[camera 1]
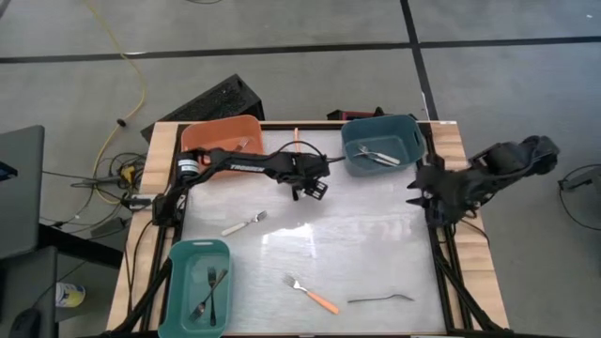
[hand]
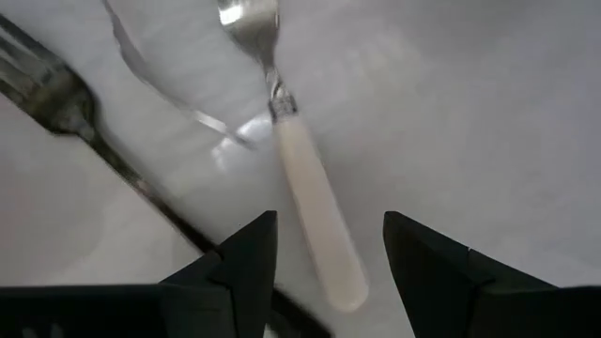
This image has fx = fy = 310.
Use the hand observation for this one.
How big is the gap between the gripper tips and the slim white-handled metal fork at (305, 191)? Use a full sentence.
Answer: The distance from the fingertips to the slim white-handled metal fork at (305, 191) is 1.2 inches.
